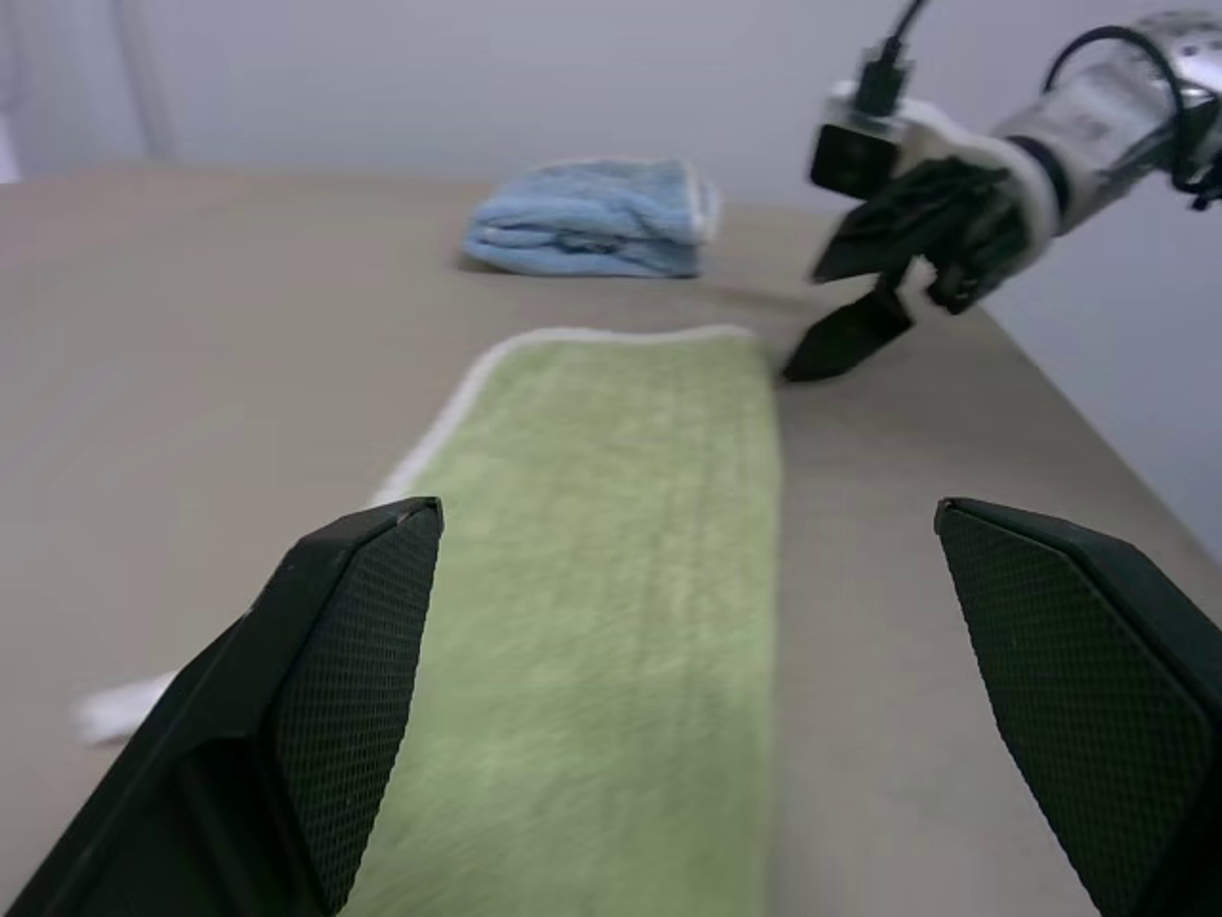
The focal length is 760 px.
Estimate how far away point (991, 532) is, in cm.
8.9
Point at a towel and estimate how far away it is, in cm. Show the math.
Position in the image: (592, 218)
Edges: (475, 214), (717, 219)
Size in the image = √((717 − 475)² + (219 − 214)²) = 242 px
True size ≈ 15.2 cm
Depth = focal length × true size ÷ size in the image = 760 × 15.2 ÷ 242 = 47.7 cm
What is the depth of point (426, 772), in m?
0.163
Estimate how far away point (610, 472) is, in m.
0.269
